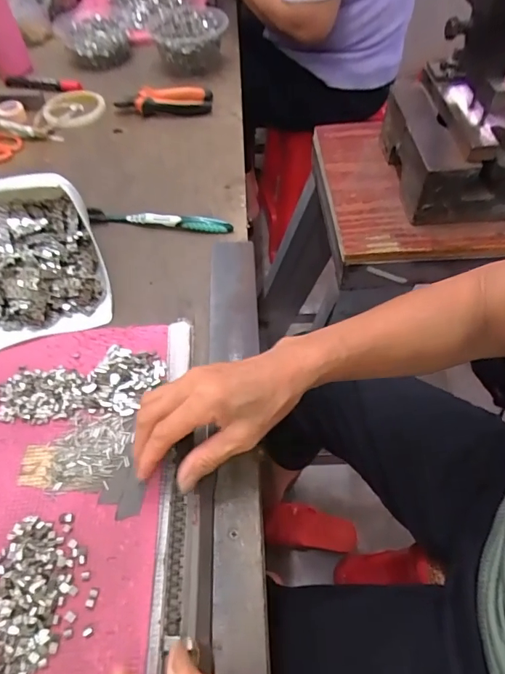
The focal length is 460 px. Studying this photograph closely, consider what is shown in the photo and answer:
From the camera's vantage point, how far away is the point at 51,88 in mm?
774

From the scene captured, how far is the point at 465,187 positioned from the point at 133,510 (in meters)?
0.517

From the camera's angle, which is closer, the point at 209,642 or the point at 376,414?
the point at 209,642

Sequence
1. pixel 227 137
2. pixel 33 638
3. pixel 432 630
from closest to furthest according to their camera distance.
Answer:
pixel 33 638, pixel 432 630, pixel 227 137

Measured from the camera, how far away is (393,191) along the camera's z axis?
63.9cm

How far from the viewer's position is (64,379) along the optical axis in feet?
1.368

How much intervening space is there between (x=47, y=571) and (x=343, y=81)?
3.734 feet

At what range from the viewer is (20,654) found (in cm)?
28.8

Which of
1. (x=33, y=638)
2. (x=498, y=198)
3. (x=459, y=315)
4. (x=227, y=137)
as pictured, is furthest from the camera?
(x=227, y=137)

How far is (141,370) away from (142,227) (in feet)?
0.727

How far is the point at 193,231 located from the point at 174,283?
0.087 m

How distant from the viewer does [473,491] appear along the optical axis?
1.675ft

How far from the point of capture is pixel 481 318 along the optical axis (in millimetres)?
390

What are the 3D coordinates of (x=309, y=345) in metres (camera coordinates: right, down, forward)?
(0.044, 0.007, 0.364)

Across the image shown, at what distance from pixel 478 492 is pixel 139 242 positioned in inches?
18.90

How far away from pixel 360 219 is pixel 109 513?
471 millimetres

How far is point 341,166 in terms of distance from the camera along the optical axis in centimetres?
68.9

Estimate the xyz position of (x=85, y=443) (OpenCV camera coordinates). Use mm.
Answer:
(-142, 91, 381)

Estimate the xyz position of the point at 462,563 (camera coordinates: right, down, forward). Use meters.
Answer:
(0.218, 0.236, 0.479)

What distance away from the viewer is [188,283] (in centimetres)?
50.1

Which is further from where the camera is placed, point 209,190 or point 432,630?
point 209,190

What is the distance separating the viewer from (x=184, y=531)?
0.331 metres
